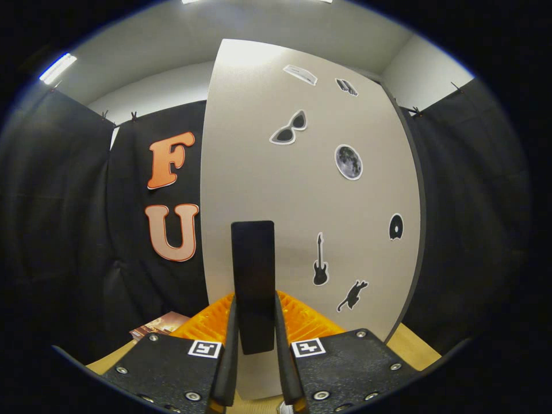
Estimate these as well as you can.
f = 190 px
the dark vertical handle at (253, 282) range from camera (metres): 0.13
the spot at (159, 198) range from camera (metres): 0.75
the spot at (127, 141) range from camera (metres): 0.80
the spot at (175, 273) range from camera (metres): 0.72
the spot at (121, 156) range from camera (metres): 0.77
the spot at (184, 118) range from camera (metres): 0.83
